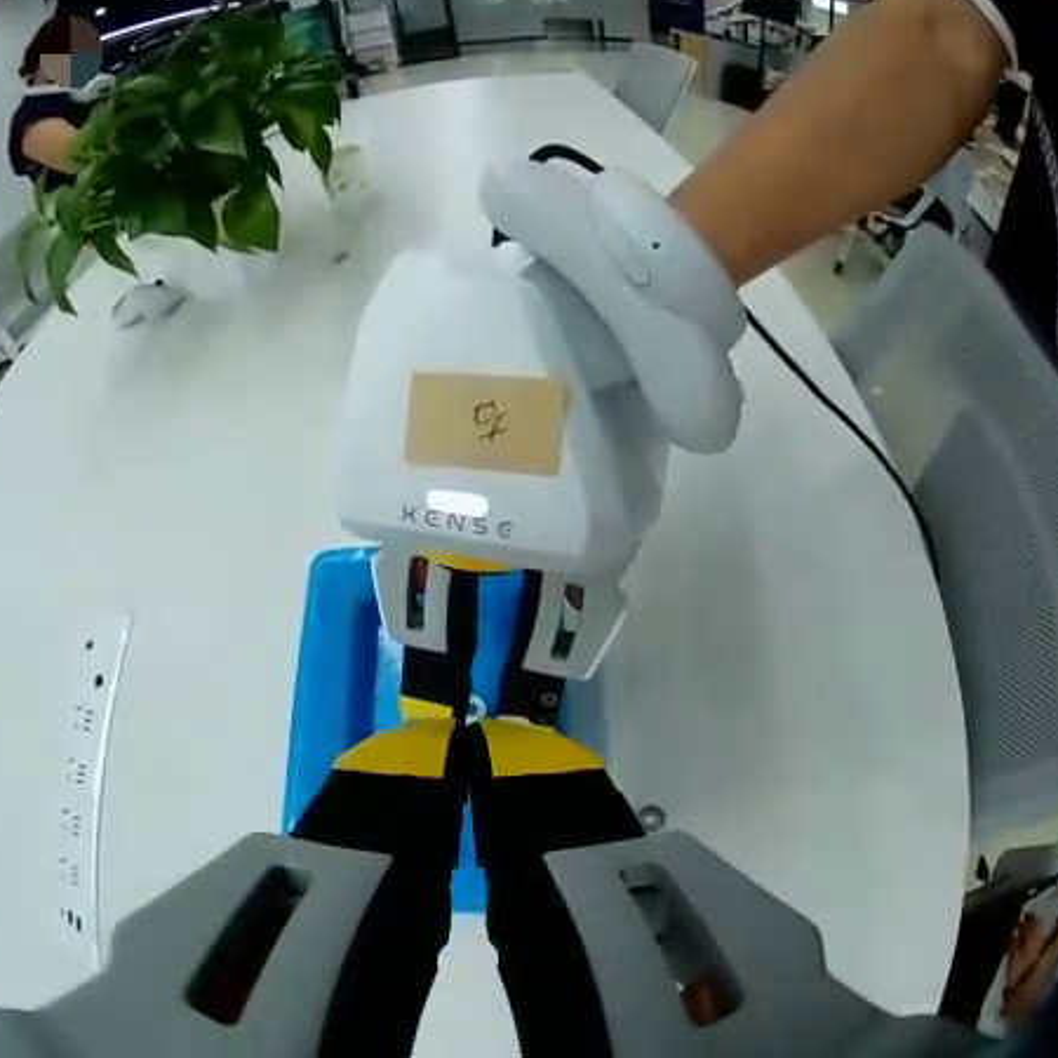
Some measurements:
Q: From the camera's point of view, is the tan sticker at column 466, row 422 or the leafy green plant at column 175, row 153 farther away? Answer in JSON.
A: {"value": "leafy green plant"}
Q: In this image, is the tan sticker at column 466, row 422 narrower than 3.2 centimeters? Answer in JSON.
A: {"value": true}
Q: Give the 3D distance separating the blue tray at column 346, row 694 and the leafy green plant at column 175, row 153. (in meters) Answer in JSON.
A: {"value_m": 0.457}
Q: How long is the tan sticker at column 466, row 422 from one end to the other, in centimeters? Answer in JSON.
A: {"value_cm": 2.5}
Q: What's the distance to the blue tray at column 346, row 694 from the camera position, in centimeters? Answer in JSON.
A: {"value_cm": 24.3}
